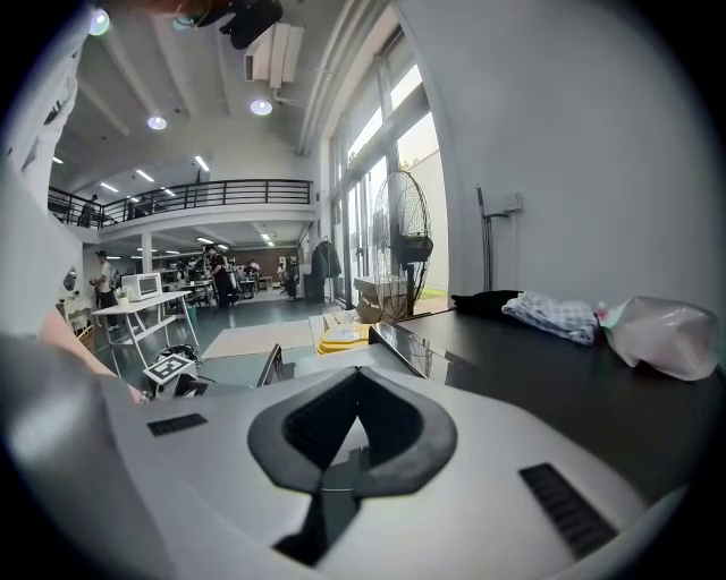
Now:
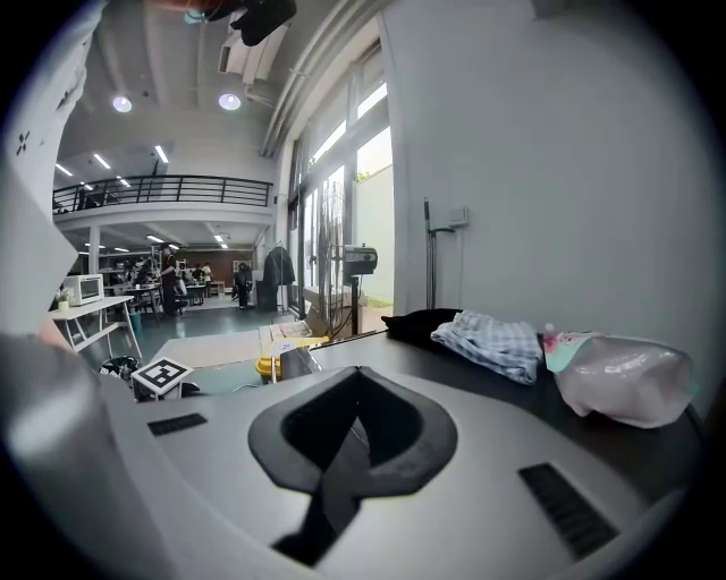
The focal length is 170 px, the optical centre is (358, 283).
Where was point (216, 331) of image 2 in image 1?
[265, 321]
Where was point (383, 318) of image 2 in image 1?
[453, 297]
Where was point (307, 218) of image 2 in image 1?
[351, 211]
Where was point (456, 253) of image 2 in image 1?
[512, 238]
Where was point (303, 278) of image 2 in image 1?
[350, 270]
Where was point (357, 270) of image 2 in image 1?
[410, 258]
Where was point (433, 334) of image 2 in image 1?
[504, 308]
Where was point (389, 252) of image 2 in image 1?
[442, 239]
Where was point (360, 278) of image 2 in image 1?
[415, 265]
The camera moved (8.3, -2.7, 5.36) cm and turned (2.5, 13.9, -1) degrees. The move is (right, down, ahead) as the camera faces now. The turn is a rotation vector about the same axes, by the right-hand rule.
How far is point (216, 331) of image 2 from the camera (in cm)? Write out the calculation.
Match in image 1: (265, 321)
Lens distortion: too large to triangulate
Estimated depth ≈ 247.0 cm
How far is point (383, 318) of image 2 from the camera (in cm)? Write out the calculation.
Match in image 1: (453, 297)
Lens distortion: too large to triangulate
Estimated depth ≈ 41.8 cm
